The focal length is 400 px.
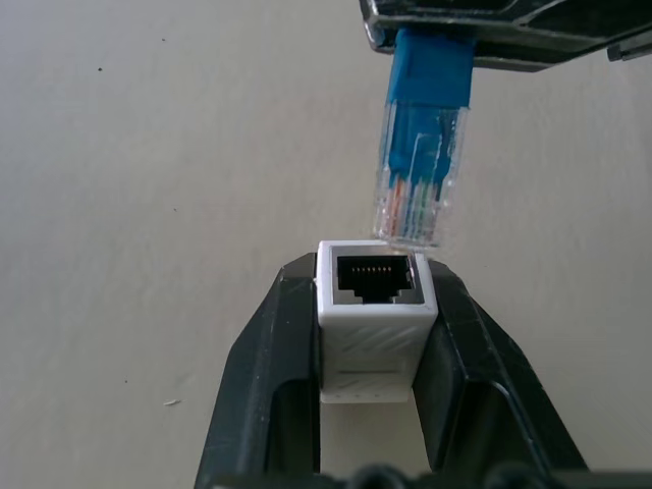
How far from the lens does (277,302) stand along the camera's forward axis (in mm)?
71

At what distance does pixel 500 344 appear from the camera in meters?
0.065

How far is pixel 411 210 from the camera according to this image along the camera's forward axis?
0.221 feet

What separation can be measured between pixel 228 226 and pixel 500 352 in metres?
0.076

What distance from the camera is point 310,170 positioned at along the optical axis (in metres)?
0.125

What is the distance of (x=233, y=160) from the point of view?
12.2cm

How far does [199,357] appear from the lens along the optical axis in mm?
95

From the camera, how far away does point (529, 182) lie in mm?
139

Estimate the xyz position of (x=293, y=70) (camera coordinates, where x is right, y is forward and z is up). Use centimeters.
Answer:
(-1.1, 14.4, 6.3)

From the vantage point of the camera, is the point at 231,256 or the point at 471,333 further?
the point at 231,256

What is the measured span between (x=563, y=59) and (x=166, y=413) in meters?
0.104

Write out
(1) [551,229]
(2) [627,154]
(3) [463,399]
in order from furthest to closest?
(2) [627,154], (1) [551,229], (3) [463,399]

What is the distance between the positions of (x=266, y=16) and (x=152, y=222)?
97 millimetres

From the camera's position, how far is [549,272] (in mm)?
122

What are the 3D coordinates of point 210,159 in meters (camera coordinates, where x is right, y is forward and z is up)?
(-0.035, 0.121, 0.026)

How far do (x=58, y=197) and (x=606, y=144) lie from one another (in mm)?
192

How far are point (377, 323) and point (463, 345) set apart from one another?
0.015m

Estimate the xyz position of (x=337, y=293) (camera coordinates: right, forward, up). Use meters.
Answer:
(0.002, 0.072, -0.008)

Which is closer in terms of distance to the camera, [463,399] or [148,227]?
[463,399]

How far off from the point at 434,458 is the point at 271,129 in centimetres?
10.3

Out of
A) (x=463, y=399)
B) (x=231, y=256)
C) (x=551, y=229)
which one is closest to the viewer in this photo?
(x=463, y=399)

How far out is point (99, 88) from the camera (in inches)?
5.01

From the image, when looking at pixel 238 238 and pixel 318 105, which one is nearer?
pixel 238 238
